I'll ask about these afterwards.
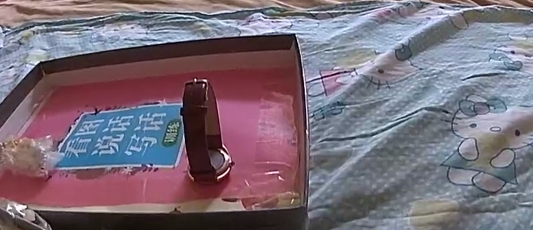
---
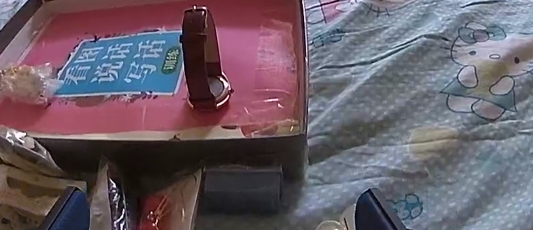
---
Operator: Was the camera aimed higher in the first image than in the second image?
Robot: yes
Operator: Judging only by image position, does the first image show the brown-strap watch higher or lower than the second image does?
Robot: lower
